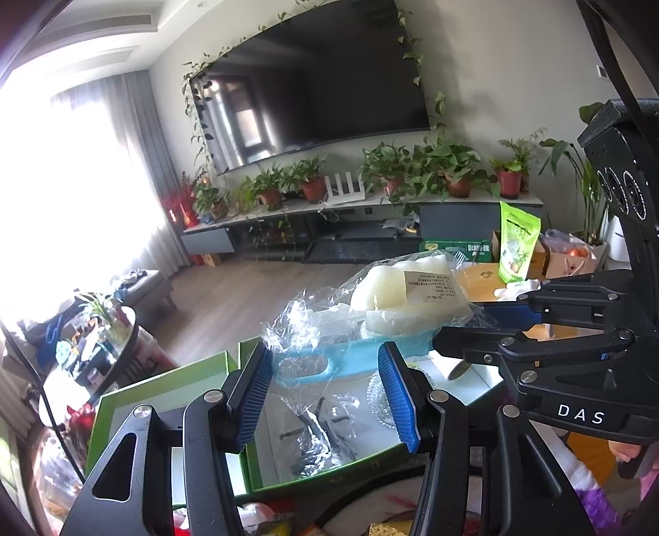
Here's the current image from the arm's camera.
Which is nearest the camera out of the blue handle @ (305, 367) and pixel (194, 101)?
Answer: It's the blue handle @ (305, 367).
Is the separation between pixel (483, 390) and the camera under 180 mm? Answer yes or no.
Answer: No
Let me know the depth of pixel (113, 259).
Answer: Somewhere near 1717 mm.
